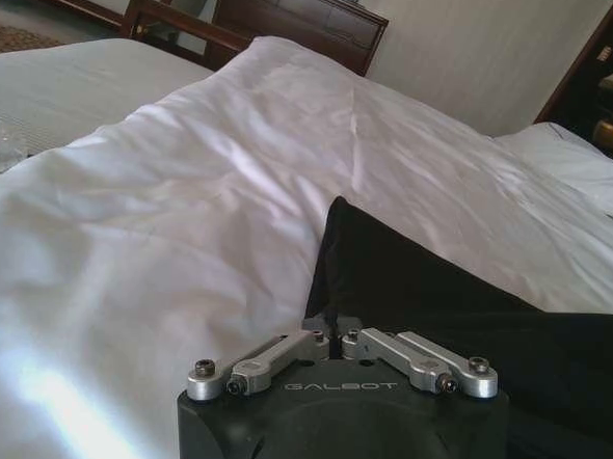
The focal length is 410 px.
Question: What's the depth of pixel (261, 299) in this frame?
[A] 62 cm
[B] 29 cm
Answer: B

Question: What is the Euclidean distance between pixel (261, 299) and pixel (223, 168)?
[A] 18 cm
[B] 35 cm
Answer: A

Question: Which is farther from the spot the photo was taken from, pixel (198, 248) or pixel (432, 59)?
[A] pixel (432, 59)
[B] pixel (198, 248)
Answer: A

